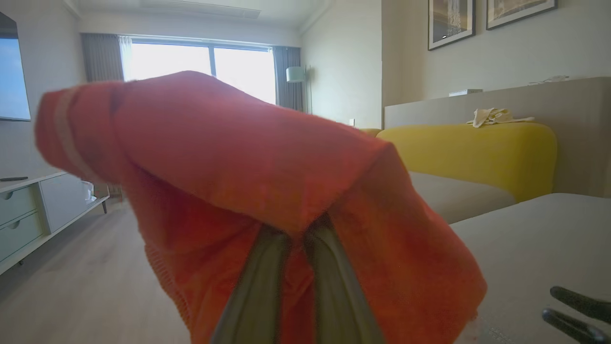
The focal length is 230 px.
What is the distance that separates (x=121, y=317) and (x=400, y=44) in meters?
3.03

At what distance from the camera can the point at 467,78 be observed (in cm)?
190.8

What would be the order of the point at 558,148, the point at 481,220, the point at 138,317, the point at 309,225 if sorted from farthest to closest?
1. the point at 558,148
2. the point at 138,317
3. the point at 481,220
4. the point at 309,225

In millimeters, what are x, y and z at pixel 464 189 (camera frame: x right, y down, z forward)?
(731, 115, 1052)

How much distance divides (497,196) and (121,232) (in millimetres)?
2349

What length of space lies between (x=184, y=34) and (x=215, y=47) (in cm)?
45.3

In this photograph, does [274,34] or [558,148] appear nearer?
[558,148]

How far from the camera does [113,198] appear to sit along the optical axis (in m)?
2.62

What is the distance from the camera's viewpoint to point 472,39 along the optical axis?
1833 mm

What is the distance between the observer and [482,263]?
49.9 cm

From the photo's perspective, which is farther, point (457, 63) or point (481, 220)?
point (457, 63)

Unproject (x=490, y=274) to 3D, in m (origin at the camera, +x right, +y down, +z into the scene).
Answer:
(0.382, 0.224, 0.464)

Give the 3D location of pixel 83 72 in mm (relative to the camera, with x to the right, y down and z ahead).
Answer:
(-2698, -1133, 2754)

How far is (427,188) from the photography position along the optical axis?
44.30 inches

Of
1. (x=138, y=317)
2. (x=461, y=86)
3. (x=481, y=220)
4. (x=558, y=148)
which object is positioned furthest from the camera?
(x=461, y=86)

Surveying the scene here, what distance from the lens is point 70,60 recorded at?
2.48 m

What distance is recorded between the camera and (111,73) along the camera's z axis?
2960mm

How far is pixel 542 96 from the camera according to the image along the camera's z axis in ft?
4.13

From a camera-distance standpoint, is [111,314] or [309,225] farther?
[111,314]

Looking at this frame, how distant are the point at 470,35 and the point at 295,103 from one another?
8.456 feet

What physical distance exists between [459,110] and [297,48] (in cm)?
304.5

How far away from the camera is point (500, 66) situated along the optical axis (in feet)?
5.49

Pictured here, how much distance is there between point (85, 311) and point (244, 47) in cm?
381.5
